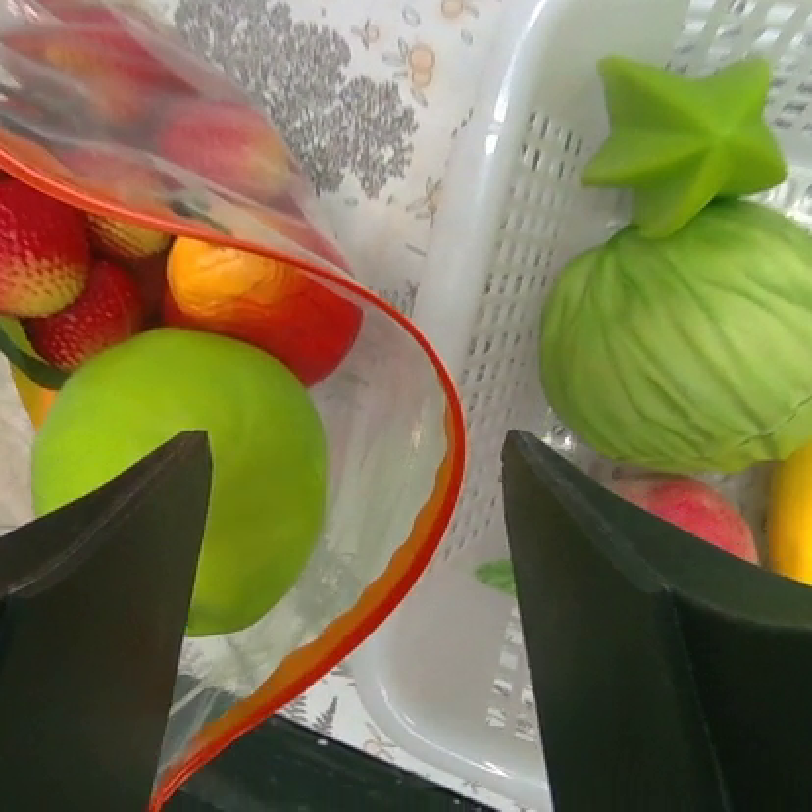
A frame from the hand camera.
**In this picture, how far from the camera is the orange tomato seen at (257, 301)?**
20.2 cm

**Does the direction the gripper faces take it within 2 cm of the orange tomato seen at (257, 301)? Yes or no?**
No

